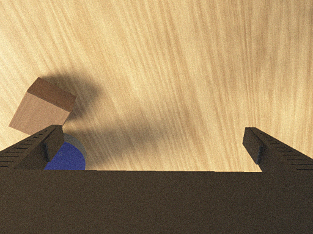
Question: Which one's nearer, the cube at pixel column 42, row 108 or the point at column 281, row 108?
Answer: The cube at pixel column 42, row 108

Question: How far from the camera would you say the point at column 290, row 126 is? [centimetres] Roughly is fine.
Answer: 29 cm

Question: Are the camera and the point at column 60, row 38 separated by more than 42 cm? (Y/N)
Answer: N

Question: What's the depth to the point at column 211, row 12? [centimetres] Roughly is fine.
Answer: 22 cm

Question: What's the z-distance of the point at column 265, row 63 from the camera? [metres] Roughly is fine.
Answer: 0.25 m

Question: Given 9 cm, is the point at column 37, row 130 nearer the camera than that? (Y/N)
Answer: N

